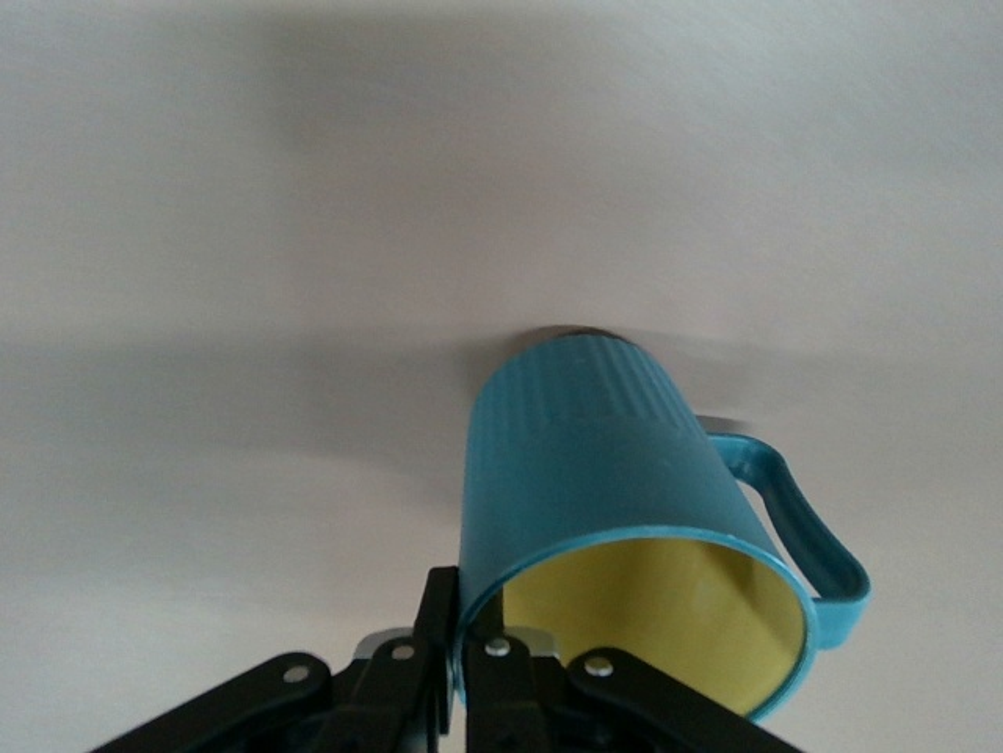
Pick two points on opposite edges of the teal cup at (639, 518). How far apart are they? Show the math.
Real size ≈ 11.1 cm
Edges: (465, 489), (851, 555)
Size in the image = √((851 − 465)² + (555 − 489)²) = 392 px
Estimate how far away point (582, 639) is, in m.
0.186
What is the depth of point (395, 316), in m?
0.205
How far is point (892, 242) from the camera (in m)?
0.185
